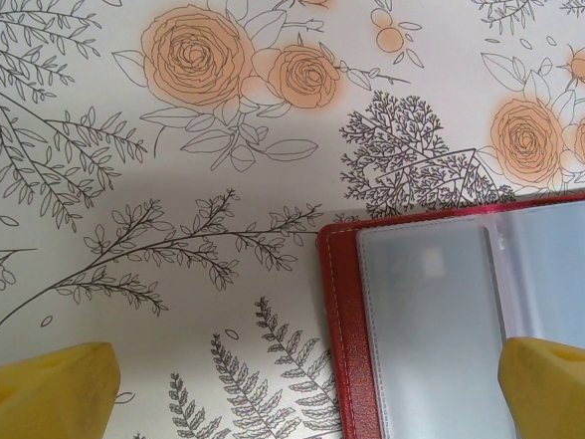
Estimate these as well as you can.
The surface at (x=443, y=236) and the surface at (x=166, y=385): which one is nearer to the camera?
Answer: the surface at (x=166, y=385)
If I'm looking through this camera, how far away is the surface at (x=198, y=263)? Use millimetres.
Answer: 135 mm
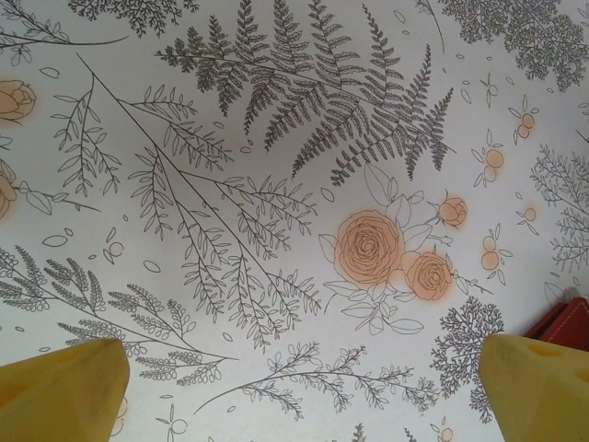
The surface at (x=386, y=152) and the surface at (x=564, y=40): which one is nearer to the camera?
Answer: the surface at (x=386, y=152)
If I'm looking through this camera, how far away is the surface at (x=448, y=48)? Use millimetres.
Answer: 207 mm
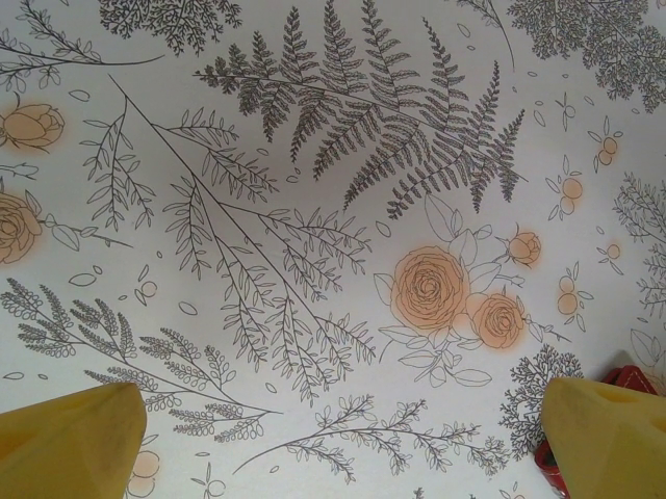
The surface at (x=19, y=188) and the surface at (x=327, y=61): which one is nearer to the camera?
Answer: the surface at (x=19, y=188)
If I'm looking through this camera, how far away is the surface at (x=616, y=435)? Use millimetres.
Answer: 71 mm
